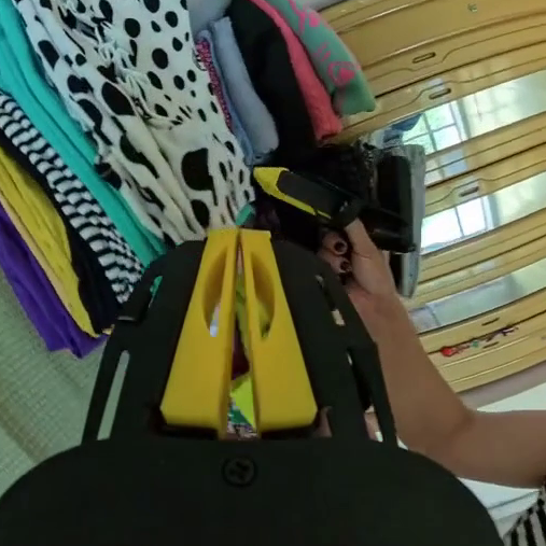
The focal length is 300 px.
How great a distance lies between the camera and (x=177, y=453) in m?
0.052

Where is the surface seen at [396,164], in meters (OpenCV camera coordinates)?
(0.242, -0.203, 0.539)

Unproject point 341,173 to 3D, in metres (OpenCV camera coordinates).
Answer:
(0.141, -0.195, 0.584)

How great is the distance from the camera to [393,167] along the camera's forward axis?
1.786ft

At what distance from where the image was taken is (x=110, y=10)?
180 mm

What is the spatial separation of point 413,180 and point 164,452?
2.012 ft

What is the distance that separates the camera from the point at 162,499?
0.147ft

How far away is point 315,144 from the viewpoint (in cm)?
57.9

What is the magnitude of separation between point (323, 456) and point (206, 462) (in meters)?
0.022

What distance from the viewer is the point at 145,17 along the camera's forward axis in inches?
8.72

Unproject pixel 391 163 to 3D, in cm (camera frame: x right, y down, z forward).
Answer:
(23.6, -20.9, 55.1)

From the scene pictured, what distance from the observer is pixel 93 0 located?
15.6cm

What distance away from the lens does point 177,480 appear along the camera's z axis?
0.157ft

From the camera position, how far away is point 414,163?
548mm
